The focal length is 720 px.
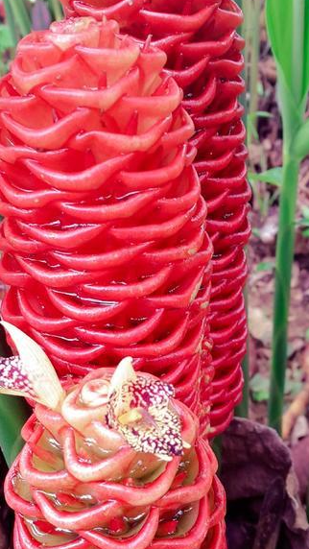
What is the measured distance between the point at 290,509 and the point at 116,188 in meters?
0.43

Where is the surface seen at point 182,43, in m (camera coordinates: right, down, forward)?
(0.02, -0.13, 0.43)

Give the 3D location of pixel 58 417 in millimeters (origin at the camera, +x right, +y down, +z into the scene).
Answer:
(-48, 72, 358)

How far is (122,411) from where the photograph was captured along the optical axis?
0.32 metres

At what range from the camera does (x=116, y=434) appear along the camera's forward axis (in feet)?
1.10

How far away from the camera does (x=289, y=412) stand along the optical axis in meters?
1.37

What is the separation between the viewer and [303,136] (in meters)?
0.77

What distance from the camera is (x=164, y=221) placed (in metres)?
0.37

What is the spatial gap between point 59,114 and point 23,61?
0.10 ft

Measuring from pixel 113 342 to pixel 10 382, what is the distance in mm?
57

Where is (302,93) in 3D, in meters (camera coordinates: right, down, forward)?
(0.15, -0.19, 0.77)

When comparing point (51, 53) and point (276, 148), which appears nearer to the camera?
point (51, 53)

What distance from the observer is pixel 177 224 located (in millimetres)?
364

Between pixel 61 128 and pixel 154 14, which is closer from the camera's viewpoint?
pixel 61 128

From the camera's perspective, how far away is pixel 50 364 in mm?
363

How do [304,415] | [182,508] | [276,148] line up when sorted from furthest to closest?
[276,148], [304,415], [182,508]

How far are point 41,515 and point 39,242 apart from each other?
0.14 metres

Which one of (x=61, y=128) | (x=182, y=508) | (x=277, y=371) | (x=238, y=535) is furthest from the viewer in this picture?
(x=277, y=371)

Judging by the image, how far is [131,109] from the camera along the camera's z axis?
13.6 inches

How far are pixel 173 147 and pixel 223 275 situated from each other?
0.16 metres

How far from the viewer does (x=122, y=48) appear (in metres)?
0.33

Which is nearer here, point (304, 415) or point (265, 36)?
point (304, 415)

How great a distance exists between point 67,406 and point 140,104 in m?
0.15
